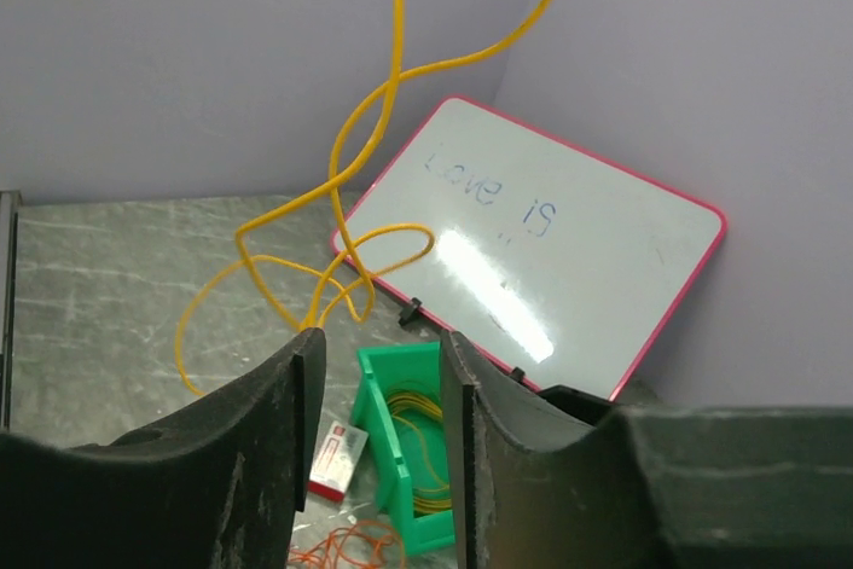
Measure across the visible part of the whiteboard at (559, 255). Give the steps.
Actual size ≈ 41.4 cm
Edge pixels: (402, 151), (662, 324)
Size in pixels = √((662 − 402)² + (324 − 151)²) = 312 px
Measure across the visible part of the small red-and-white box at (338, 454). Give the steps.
Actual size ≈ 6.9 cm
Edge pixels: (322, 495), (349, 426)
Size in pixels = √((349 − 322)² + (495 − 426)²) = 74 px
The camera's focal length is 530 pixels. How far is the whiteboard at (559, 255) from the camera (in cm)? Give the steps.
Distance from the camera = focal length × actual size / size in pixels = 530 × 41.4 / 312 = 70.3 cm
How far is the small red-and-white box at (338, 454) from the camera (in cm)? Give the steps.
Distance from the camera = focal length × actual size / size in pixels = 530 × 6.9 / 74 = 49.4 cm
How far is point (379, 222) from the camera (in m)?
0.729
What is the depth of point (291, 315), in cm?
63.7
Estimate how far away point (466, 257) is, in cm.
67.4
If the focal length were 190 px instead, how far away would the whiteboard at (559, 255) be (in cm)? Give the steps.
Distance from the camera = focal length × actual size / size in pixels = 190 × 41.4 / 312 = 25.2 cm
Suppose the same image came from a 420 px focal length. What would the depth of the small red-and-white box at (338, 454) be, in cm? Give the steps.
Distance from the camera = focal length × actual size / size in pixels = 420 × 6.9 / 74 = 39.2 cm
